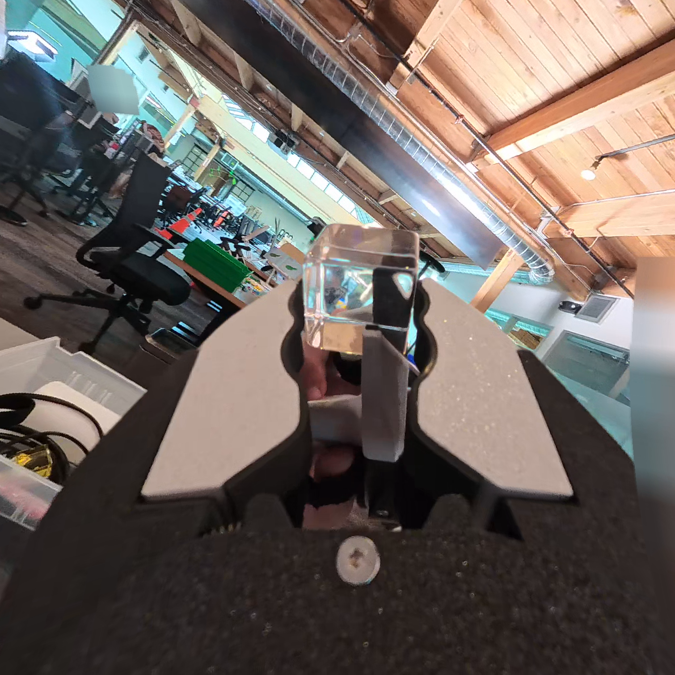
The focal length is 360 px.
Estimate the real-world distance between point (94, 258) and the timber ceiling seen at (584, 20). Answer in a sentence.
I get 3.36 m.
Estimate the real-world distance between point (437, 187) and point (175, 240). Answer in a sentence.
I get 3.25 m.
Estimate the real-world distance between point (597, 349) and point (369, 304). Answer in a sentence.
I get 5.35 m.
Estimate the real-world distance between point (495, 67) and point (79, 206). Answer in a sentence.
I get 4.27 m.
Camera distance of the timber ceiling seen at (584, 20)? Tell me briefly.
About 2.13 m from the camera.
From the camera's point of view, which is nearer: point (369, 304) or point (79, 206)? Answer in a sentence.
Point (369, 304) is the nearer one.
